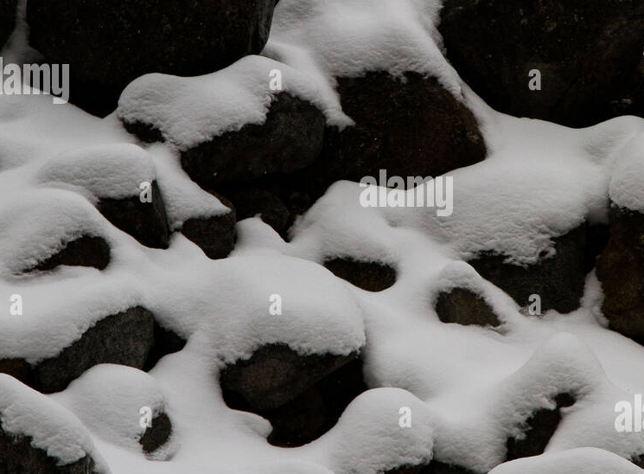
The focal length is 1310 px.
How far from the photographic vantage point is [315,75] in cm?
939

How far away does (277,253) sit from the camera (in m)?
8.72

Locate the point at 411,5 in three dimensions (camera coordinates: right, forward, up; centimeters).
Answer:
(67, 981, 173)

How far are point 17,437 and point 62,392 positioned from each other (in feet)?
4.37

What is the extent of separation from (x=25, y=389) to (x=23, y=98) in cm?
376

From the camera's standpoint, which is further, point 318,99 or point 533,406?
point 318,99

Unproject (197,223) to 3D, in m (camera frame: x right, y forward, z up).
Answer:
(-0.80, 8.53, 0.09)

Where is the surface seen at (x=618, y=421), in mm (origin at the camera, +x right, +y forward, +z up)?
(1615, 7090, -1007)

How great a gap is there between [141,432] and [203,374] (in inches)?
27.4

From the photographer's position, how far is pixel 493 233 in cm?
888

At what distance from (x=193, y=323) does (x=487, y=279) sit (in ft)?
6.93

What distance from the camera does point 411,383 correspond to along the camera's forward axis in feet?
25.8

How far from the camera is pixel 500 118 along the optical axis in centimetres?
991

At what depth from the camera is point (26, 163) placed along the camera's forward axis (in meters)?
8.69

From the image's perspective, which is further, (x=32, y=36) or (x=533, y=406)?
(x=32, y=36)

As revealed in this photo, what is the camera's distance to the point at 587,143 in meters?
9.54

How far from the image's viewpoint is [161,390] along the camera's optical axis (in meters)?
7.54

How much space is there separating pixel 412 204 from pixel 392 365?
1642 millimetres

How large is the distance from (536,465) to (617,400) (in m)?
2.40

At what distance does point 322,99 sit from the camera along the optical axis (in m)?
9.24
